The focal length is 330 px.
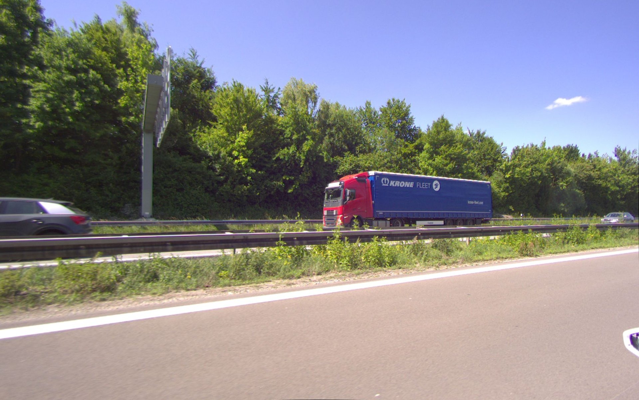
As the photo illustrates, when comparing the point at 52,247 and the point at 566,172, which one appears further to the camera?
the point at 566,172

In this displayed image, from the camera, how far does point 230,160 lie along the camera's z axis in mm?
28695

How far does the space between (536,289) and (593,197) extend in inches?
3054

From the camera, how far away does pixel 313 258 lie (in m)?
7.31

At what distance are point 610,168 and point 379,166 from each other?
54.7 m

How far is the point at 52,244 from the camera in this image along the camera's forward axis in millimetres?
5364

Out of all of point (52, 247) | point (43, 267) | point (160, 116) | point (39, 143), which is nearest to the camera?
point (52, 247)

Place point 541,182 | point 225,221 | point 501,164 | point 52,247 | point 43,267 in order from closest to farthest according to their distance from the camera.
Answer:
point 52,247 → point 43,267 → point 225,221 → point 501,164 → point 541,182

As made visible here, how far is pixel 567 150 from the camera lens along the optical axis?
70132 mm

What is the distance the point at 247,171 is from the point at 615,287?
26.8 metres

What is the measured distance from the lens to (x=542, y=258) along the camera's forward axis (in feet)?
30.5

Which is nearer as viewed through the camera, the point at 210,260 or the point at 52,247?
the point at 52,247

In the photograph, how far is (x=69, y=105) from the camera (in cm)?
2137

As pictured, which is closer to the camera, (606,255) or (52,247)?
(52,247)

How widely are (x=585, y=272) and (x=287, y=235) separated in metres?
6.72

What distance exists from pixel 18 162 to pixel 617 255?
3479 centimetres

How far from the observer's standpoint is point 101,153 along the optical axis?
930 inches

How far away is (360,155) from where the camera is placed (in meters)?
38.4

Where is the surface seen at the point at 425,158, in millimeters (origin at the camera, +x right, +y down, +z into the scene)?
(12961, -5270, 41188)

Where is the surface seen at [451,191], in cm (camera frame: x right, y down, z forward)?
(1077, -85, 2724)

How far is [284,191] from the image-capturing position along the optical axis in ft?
107

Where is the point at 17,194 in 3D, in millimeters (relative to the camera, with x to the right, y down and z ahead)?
(-20837, -525, 22447)

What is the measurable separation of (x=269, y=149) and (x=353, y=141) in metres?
13.4
